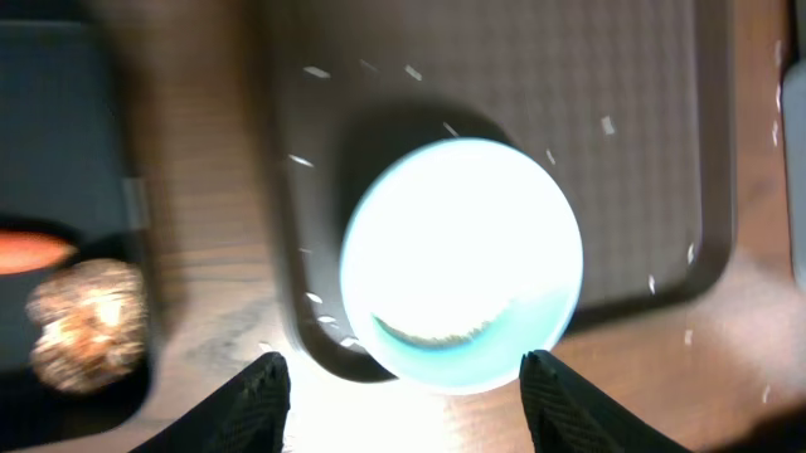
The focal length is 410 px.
Would rotating the camera to the right push the carrot further from the centre of view?
Answer:
yes
Would shoving the carrot leftward bring it closer to the middle of the picture?
Answer:
no
